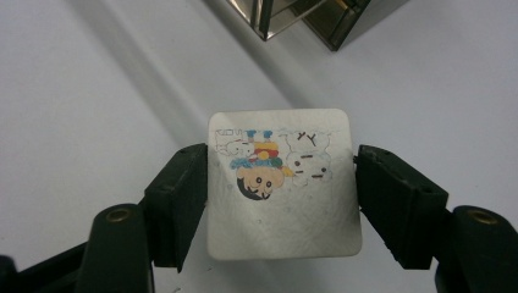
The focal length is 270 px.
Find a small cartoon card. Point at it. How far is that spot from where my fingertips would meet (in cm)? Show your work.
Where the fingertips would meet: pixel (279, 161), depth ≈ 11.2 cm
Small cartoon card: pixel (282, 209), depth ≈ 8.8 cm
Forward = object depth - fingertip depth = 8.8 - 11.2 = -2.4 cm
Right of the fingertips ≈ -0.1 cm
Down from the fingertips ≈ 1.5 cm
Total distance = √(forward² + right² + down²) = √((-2.4)² + (-0.1)² + 1.5²) = 2.8 cm
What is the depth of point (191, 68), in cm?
16.3
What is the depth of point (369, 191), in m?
0.09
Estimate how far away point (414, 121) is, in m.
0.17
